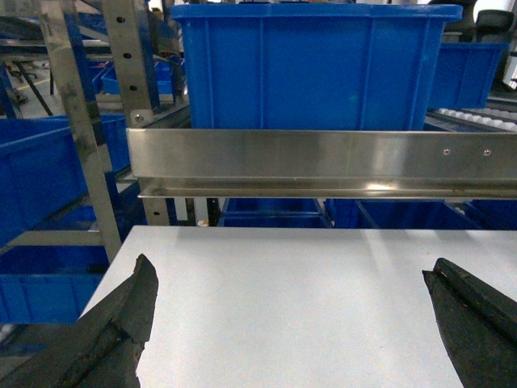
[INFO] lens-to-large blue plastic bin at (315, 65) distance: 418 mm
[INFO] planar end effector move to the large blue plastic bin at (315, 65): right: 57 mm, up: 5 mm
